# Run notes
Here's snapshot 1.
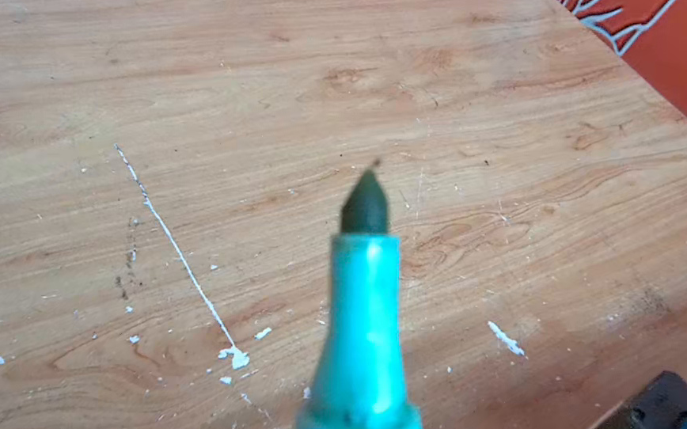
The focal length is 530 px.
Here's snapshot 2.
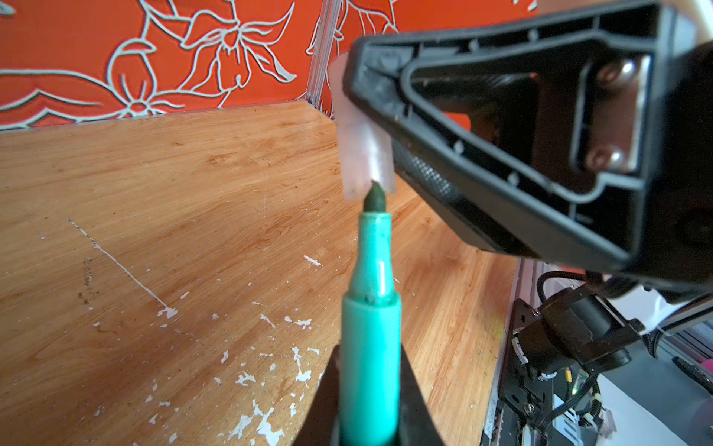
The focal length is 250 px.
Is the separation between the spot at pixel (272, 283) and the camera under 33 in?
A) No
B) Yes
B
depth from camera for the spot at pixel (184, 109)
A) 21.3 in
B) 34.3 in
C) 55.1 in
A
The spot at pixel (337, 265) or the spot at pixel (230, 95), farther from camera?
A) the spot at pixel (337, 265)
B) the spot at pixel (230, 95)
B
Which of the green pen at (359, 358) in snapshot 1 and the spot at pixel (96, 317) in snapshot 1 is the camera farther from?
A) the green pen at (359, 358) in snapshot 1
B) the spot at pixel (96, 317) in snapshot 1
B
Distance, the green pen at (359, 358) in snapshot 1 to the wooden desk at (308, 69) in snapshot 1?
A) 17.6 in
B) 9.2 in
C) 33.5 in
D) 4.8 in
A
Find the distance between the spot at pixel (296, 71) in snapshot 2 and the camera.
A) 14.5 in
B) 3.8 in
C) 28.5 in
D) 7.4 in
C
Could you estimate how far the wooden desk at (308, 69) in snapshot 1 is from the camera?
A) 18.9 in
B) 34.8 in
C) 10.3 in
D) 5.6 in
A
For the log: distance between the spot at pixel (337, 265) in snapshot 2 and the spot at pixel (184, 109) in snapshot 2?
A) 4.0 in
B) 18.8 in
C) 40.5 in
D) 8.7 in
B
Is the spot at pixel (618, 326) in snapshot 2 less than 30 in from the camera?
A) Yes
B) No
A
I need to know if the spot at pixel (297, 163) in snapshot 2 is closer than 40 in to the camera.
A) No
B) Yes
B
